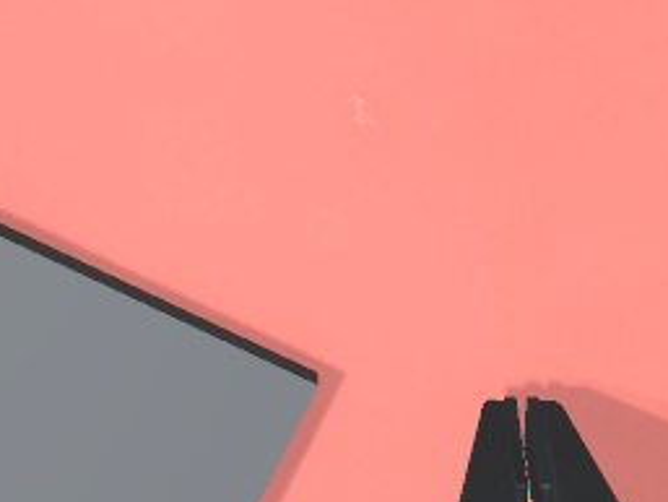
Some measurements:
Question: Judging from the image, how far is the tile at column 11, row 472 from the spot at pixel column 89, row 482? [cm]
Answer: about 0.8 centimeters

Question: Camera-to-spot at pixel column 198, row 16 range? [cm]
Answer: about 10.5 centimeters

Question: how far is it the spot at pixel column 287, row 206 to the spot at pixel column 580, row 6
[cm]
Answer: about 3.9 centimeters

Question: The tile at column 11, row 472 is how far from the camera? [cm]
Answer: about 10.4 centimeters

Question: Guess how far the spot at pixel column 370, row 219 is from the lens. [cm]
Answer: about 10.8 centimeters

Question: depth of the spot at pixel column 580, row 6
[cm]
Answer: about 10.6 centimeters

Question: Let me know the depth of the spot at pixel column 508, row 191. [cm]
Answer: about 10.8 centimeters

